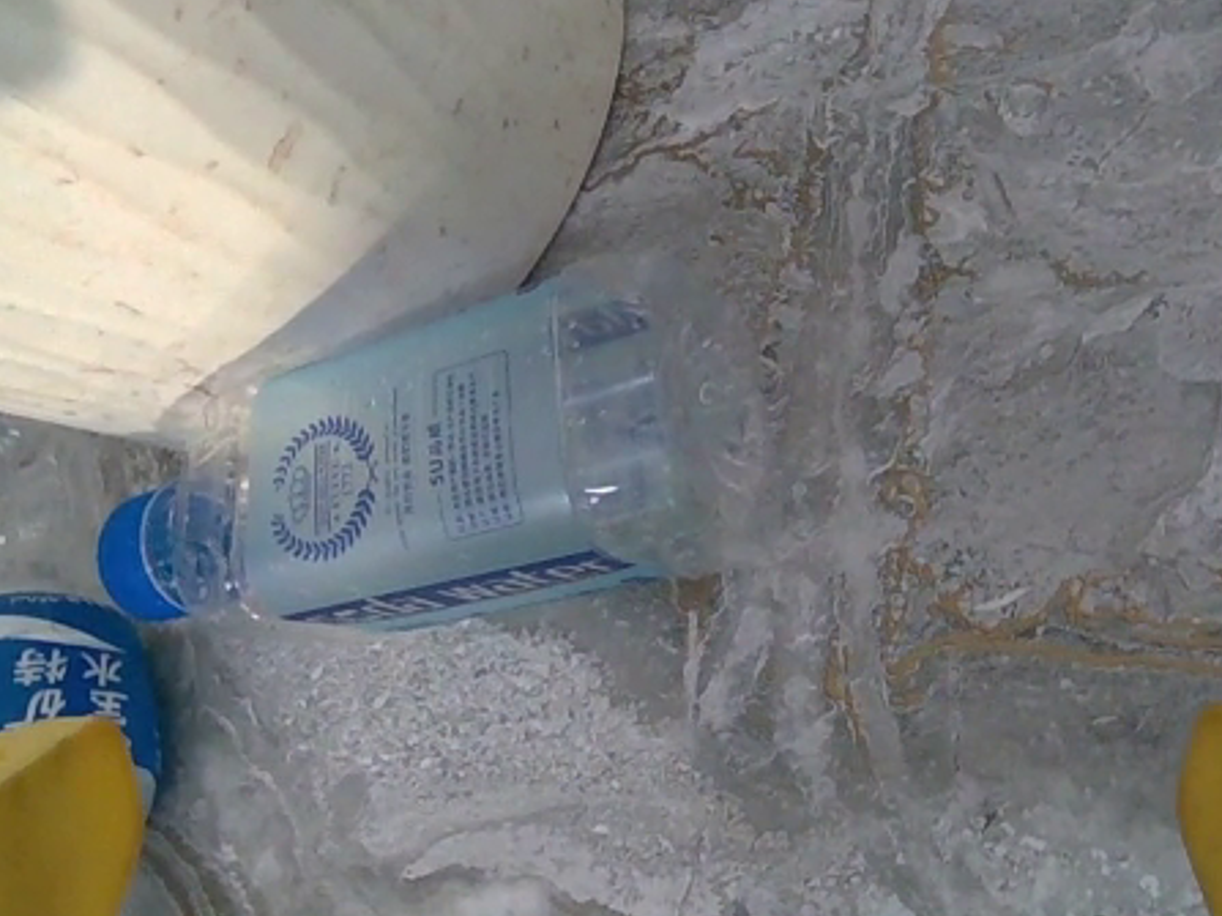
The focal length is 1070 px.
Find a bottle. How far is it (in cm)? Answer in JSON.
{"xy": [539, 444], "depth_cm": 18.8}
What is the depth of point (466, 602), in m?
0.216
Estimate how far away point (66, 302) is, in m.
0.210
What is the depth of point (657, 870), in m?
0.211
